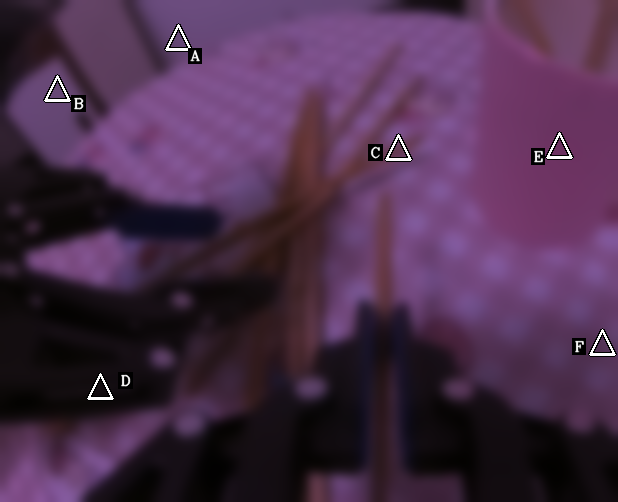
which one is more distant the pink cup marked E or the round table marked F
the round table
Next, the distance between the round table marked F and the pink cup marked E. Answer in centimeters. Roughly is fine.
around 10 centimeters
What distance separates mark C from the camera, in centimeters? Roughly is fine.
around 21 centimeters
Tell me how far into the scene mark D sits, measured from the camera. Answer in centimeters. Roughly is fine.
around 9 centimeters
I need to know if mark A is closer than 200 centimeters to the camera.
yes
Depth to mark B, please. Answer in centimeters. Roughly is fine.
around 82 centimeters
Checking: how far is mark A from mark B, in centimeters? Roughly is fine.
around 73 centimeters
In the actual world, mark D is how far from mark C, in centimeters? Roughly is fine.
around 19 centimeters
